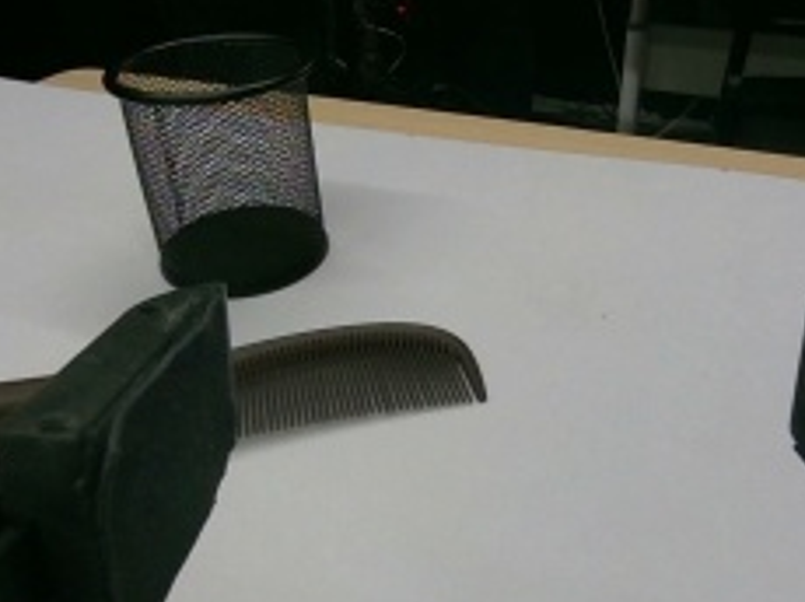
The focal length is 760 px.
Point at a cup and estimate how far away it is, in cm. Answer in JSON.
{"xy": [197, 120], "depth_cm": 30.5}
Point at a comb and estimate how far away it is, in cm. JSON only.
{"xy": [351, 372], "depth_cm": 30.2}
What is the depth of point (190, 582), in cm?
22.6
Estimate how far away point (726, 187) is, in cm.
43.3
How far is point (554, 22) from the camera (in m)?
1.882
